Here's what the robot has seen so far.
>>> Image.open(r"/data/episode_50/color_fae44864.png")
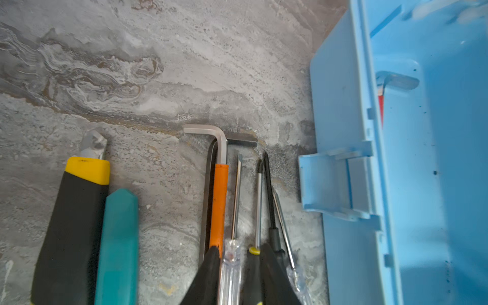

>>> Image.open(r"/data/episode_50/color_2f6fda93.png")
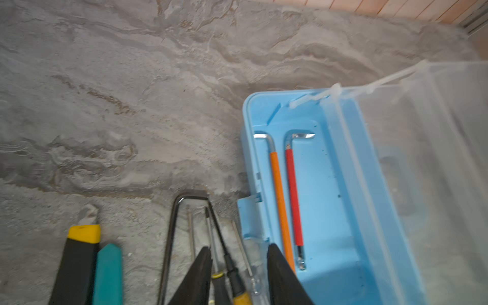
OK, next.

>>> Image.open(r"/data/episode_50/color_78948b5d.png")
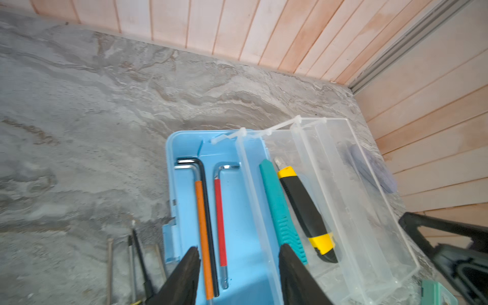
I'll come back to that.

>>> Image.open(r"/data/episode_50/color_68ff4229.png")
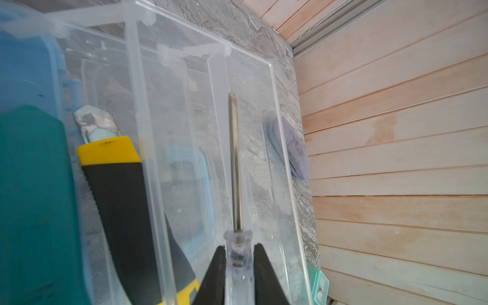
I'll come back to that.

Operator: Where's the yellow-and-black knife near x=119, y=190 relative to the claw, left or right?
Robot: Left.
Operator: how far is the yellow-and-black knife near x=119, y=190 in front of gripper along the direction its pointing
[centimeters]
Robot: ~2.6 cm.
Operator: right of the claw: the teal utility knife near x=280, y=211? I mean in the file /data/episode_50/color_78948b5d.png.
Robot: Yes.
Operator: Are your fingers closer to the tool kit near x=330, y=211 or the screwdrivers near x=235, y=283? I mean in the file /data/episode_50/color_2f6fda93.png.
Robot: The screwdrivers.
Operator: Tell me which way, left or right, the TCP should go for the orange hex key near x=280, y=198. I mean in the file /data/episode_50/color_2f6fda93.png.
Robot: Right.
